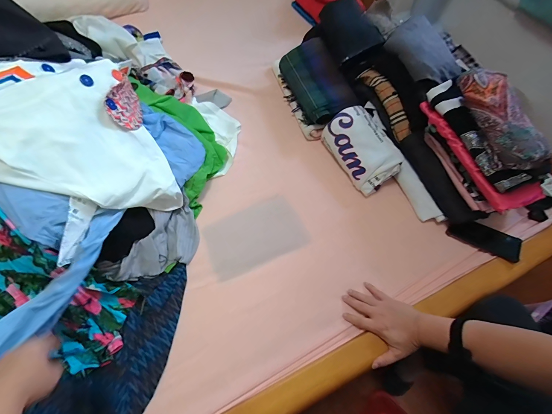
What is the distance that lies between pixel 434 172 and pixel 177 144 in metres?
0.707

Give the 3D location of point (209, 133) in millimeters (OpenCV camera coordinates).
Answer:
(-214, -236, 828)

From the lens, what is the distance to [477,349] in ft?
1.375

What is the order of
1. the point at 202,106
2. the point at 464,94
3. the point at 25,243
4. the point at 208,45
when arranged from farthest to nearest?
the point at 208,45
the point at 202,106
the point at 464,94
the point at 25,243

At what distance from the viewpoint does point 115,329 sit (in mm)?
583

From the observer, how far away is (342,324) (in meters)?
0.692

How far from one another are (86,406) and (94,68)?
0.716 m

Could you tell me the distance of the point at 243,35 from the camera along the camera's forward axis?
151.0 cm

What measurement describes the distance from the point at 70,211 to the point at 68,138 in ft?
0.495

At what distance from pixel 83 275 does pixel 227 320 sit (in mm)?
369

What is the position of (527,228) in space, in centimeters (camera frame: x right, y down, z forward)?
(67.7, 5.7, 69.4)

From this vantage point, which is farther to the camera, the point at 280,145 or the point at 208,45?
the point at 208,45

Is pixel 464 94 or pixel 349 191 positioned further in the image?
pixel 349 191

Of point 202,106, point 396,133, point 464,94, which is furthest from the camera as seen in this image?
point 202,106

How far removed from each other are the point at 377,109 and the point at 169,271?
0.783m

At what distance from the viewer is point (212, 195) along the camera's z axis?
2.496ft

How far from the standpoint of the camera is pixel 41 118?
51.1 cm

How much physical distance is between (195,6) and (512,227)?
182.5 cm

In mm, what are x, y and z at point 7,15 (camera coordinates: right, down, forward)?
(-657, -469, 630)

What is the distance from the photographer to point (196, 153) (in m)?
0.719

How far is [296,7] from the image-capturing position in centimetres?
118.0

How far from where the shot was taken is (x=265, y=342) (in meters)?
0.704

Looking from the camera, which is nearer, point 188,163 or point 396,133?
point 188,163
